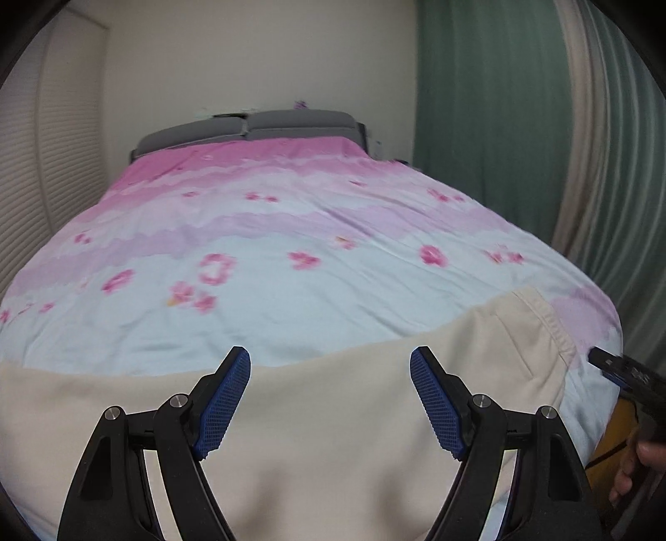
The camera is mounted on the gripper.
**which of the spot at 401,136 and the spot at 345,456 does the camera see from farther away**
The spot at 401,136.

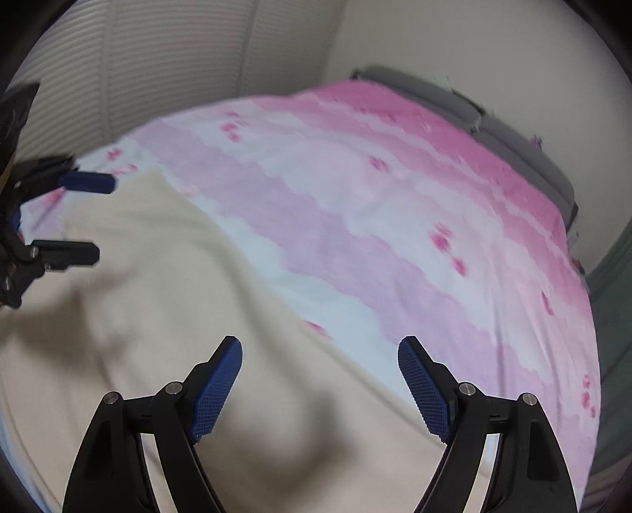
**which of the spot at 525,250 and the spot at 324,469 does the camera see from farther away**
The spot at 525,250.

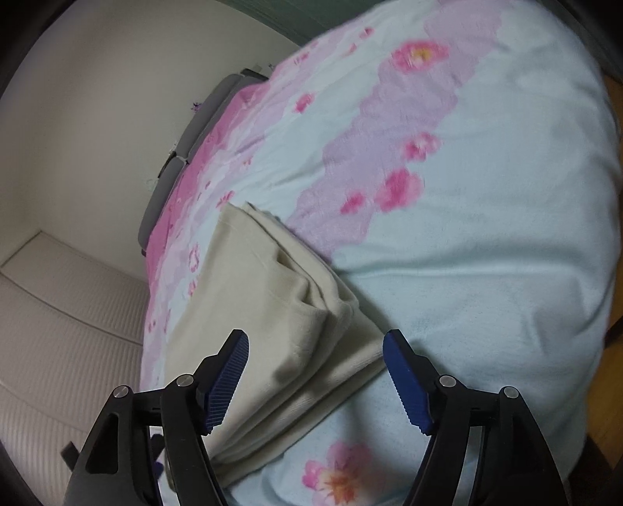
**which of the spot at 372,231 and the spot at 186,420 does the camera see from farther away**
The spot at 372,231.

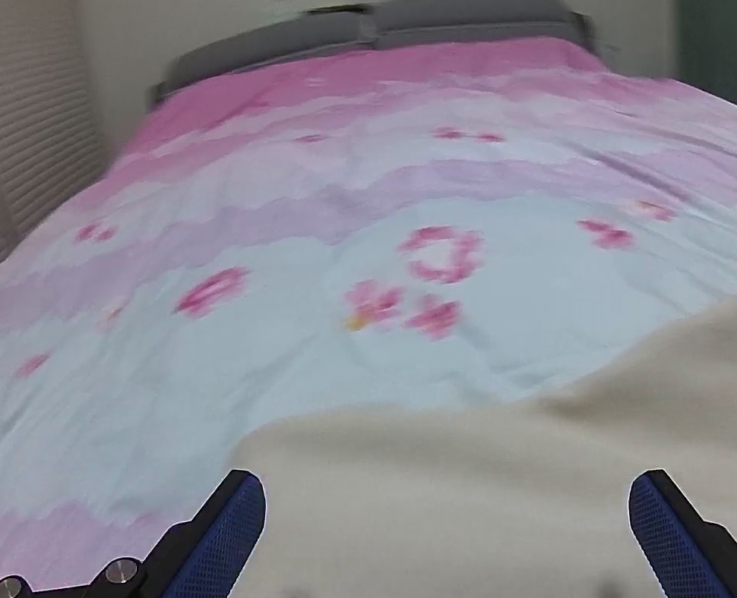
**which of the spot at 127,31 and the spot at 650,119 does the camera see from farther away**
The spot at 127,31.

